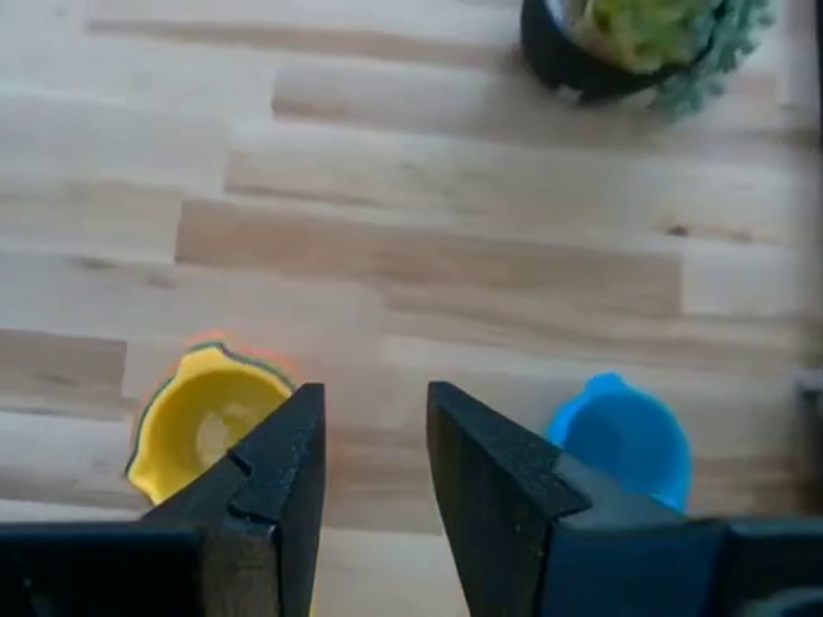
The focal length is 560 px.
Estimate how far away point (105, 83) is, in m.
0.321
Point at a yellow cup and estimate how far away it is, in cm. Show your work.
Location: (225, 388)
Opposite edges: (126, 474), (257, 356)
Apparent size = √((257 − 126)² + (474 − 356)²) = 176 px
Real size ≈ 7.4 cm
Distance from the camera = focal length × real size / apparent size = 560 × 7.4 / 176 = 23.5 cm
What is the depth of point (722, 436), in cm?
30.7
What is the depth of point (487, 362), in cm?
30.7
